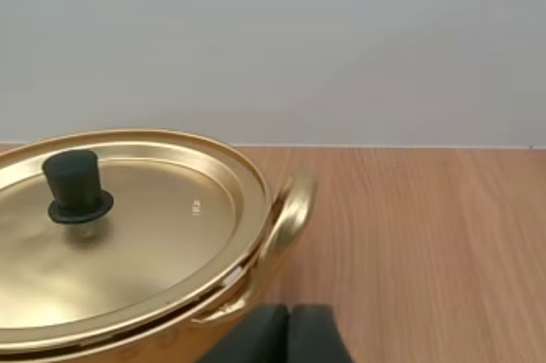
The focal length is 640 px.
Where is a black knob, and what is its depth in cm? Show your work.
Pixel: (81, 202)
Endpoints: (74, 149), (82, 223)
Size in pixels = √((82 - 74)² + (223 - 149)²) = 74 px
Actual size ≈ 3.2 cm
Depth = focal length · actual size / size in pixels = 640 · 3.2 / 74 = 27.7 cm
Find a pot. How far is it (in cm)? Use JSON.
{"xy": [66, 270], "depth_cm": 25.3}
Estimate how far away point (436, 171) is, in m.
0.469
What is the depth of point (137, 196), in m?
0.303
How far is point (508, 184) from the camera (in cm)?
45.5
